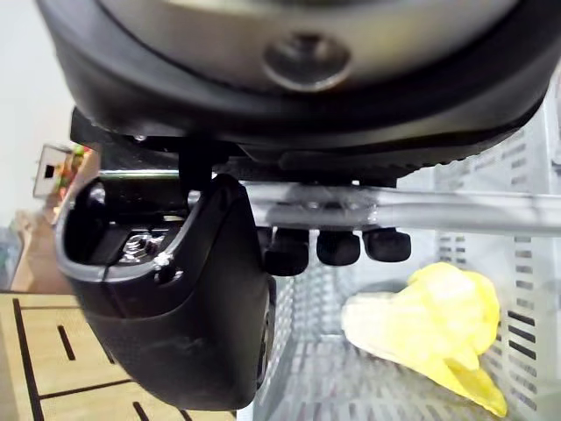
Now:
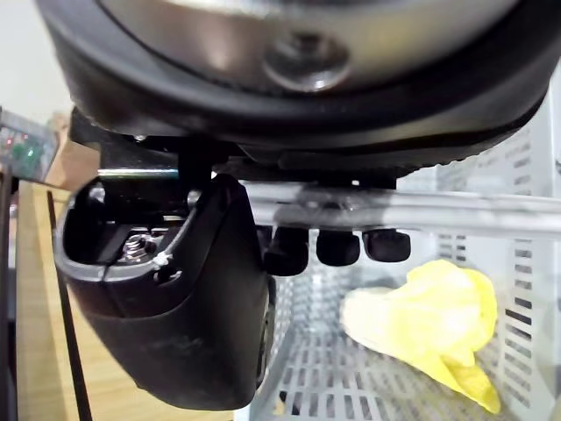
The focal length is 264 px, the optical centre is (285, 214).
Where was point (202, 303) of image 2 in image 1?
on the gripper
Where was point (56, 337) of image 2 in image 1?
out of view
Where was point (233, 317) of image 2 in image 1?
on the gripper
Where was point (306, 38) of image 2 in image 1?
on the gripper
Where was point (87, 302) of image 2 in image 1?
on the gripper
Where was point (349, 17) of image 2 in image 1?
on the gripper
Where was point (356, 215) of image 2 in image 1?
moved
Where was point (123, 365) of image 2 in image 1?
on the gripper
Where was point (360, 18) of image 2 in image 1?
on the gripper
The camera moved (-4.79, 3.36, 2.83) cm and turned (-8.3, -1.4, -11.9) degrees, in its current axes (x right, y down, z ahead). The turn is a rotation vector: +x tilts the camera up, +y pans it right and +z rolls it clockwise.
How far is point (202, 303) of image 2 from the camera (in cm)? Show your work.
In image 1: it moves with the camera, so can't triangulate
Estimated depth: about 5.8 cm
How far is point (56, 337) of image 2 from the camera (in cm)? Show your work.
In image 1: out of view, so can't triangulate
Estimated depth: about 42.0 cm
